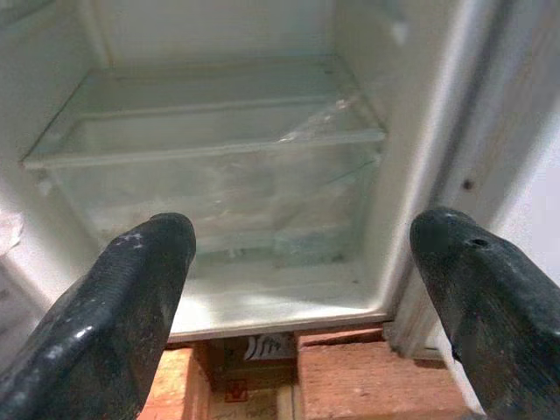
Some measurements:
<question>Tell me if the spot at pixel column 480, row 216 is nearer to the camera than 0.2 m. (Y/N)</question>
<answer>N.</answer>
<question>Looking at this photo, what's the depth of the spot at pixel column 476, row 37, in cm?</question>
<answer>Roughly 22.8 cm.</answer>
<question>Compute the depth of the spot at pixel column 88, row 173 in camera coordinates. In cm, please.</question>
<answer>Roughly 38.0 cm.</answer>
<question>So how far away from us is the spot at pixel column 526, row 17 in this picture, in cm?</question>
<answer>Roughly 19.8 cm.</answer>
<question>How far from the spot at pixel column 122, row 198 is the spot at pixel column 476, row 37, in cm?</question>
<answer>Roughly 37.4 cm.</answer>
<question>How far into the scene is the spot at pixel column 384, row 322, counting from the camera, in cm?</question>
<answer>Roughly 48.9 cm.</answer>
